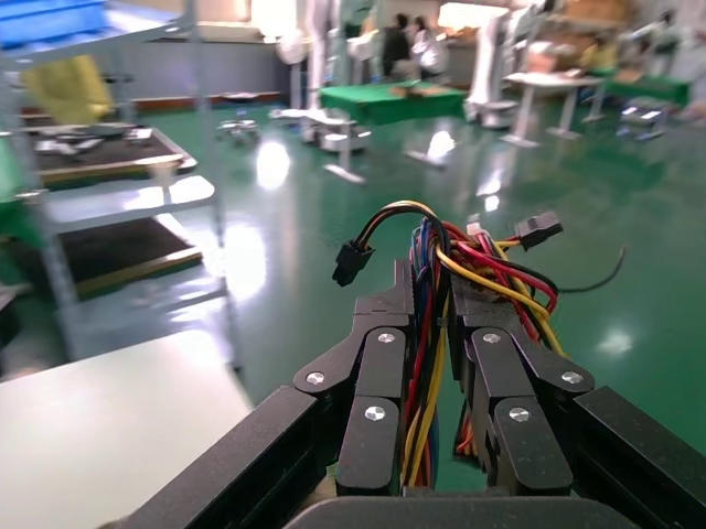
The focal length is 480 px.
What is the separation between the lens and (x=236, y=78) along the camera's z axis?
641.1 cm

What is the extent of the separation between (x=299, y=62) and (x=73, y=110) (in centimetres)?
352.2

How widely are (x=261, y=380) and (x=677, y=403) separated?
178.5 cm

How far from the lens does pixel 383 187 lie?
13.350ft

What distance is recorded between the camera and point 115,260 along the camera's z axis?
186.8cm

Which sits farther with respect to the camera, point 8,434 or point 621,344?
point 621,344

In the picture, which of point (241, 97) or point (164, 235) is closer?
point (164, 235)

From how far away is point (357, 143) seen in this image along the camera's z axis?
16.804 feet

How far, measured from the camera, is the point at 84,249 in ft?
6.306

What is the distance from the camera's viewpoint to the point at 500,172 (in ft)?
15.017

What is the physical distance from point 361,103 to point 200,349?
3.061 m

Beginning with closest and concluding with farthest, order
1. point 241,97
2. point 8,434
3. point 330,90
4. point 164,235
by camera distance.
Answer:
point 8,434 → point 164,235 → point 330,90 → point 241,97

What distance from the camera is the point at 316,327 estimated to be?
231.7 centimetres

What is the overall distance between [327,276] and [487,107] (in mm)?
4678

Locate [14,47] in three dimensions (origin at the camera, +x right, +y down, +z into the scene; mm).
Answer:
(-845, -545, 1291)

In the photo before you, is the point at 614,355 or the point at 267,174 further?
the point at 267,174

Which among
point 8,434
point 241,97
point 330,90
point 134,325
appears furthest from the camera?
point 241,97

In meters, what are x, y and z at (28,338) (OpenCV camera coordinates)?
(-1.364, 0.315, 2.149)

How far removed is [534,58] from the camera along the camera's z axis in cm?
654.7

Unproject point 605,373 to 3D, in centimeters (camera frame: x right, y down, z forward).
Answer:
(117.0, 50.5, 211.9)

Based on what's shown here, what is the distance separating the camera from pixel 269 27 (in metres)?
6.100

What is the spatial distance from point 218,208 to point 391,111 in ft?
8.356

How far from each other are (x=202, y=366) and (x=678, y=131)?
321.51 inches
